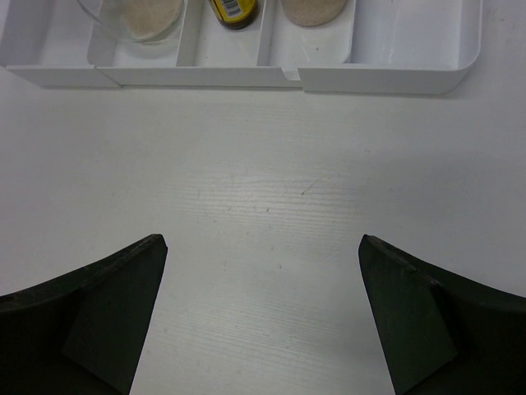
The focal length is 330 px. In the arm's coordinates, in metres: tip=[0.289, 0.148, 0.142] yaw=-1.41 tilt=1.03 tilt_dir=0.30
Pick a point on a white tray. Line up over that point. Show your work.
White tray: pixel (386, 45)
Going straight down, the gripper lands at: (301, 244)
Error right in the picture ≈ 0.084 m
Error up in the picture ≈ 0.177 m
Picture right, in the arm's axes = (cos(yaw), sin(yaw)) = (cos(-1.41), sin(-1.41)) = (0.160, -0.987)
Picture up, in the arm's axes = (-sin(yaw), cos(yaw)) = (0.987, 0.160)
Move = error right × picture right + error up × picture up = 0.084 × (0.160, -0.987) + 0.177 × (0.987, 0.160) = (0.188, -0.055) m
New position = tip + move = (0.289, 0.148) + (0.188, -0.055) = (0.477, 0.093) m
Distance to move = √(0.188² + (-0.055)²) = 0.196 m
Lined up already (within 0.02 m)? 0.196 ≥ 0.02, so no
